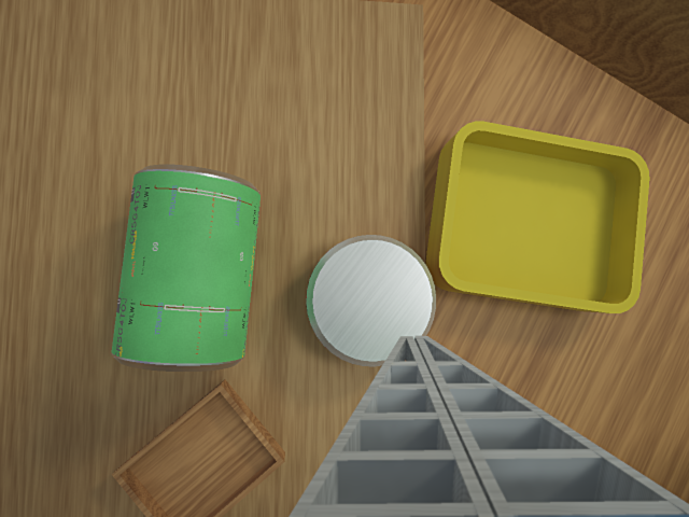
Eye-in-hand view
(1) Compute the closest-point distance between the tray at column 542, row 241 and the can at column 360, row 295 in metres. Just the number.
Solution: 0.008
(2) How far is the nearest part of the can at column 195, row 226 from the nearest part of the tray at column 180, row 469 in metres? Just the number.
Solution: 0.017
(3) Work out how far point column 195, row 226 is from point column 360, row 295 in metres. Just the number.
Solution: 0.107
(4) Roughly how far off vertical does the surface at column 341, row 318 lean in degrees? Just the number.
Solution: 90
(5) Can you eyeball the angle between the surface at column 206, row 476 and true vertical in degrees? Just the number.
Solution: 90
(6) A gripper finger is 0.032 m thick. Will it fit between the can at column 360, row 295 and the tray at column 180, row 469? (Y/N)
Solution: Y.
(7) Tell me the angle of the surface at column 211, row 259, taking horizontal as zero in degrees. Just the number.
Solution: 31
